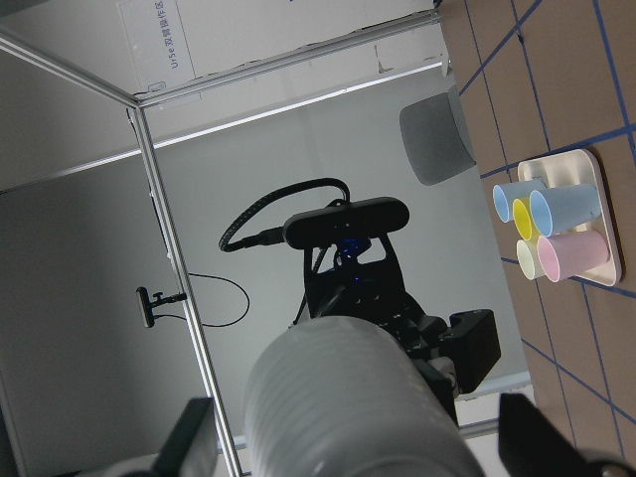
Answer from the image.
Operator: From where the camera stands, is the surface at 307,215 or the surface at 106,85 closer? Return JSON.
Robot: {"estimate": "surface at 307,215"}
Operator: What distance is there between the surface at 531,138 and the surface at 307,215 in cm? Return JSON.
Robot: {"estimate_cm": 73.4}
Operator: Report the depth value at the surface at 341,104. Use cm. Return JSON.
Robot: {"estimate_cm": 257.9}
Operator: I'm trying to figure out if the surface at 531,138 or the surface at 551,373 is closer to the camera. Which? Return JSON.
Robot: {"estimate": "surface at 531,138"}
